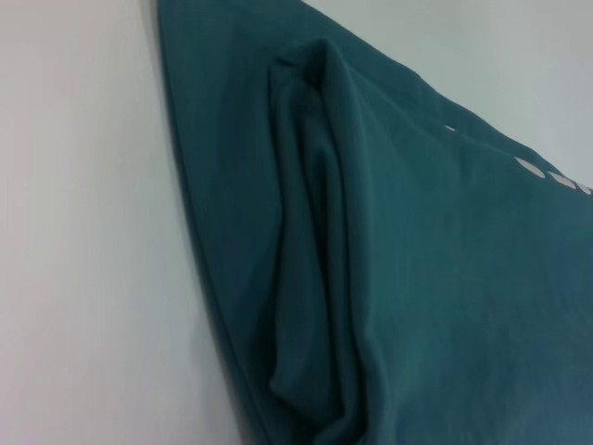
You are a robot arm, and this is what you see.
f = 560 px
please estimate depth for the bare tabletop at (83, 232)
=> ~7.2 inches
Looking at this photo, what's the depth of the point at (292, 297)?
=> ~8.3 inches
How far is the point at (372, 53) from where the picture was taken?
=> ~13.3 inches
